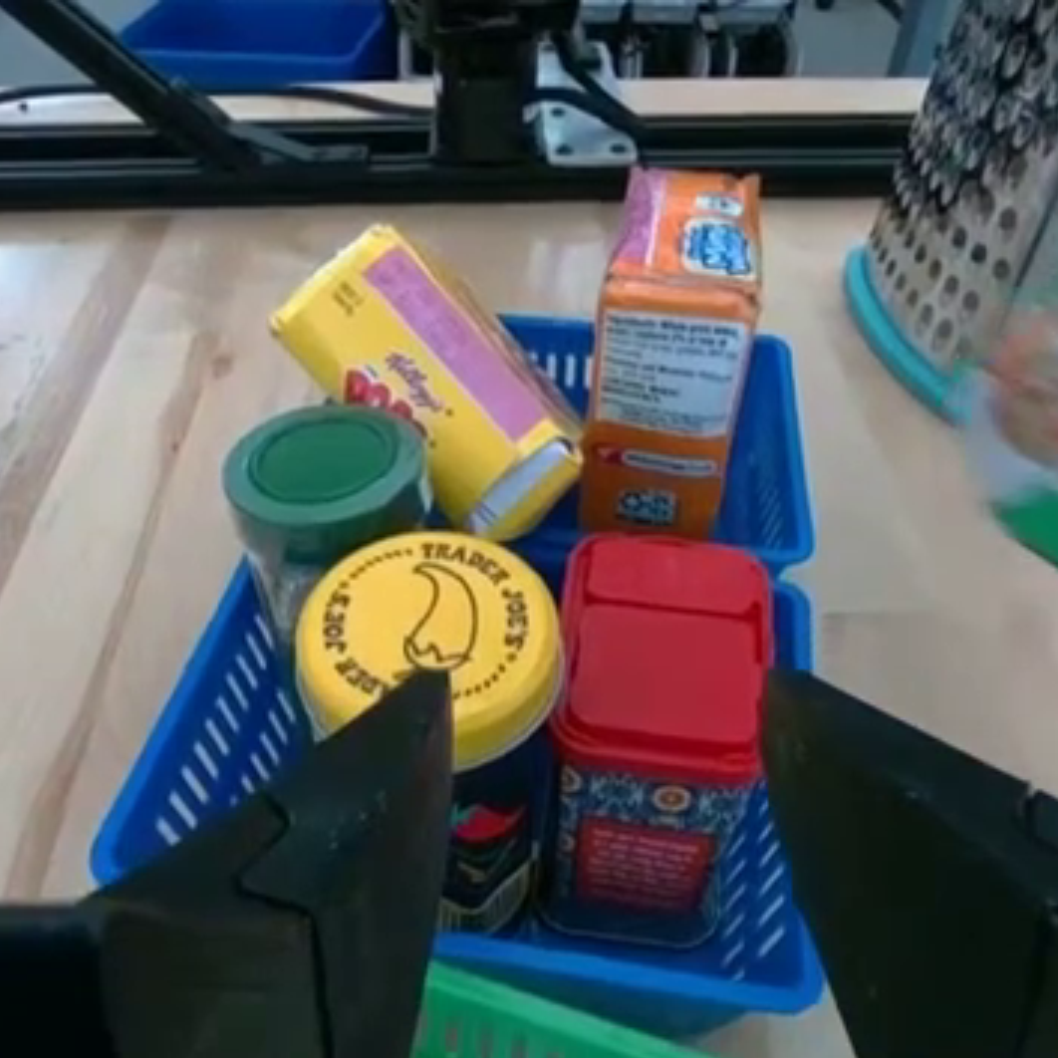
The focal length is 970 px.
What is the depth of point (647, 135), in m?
0.54
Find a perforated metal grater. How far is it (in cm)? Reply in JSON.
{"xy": [1005, 192], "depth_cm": 35.7}
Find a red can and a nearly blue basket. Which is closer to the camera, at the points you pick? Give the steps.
Red can: at (667, 596), depth ≈ 21.6 cm
Nearly blue basket: at (766, 491), depth ≈ 29.9 cm
Depths: 21.6 < 29.9
Closer to the camera: red can
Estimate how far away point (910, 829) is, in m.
0.07
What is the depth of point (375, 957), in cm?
7.2
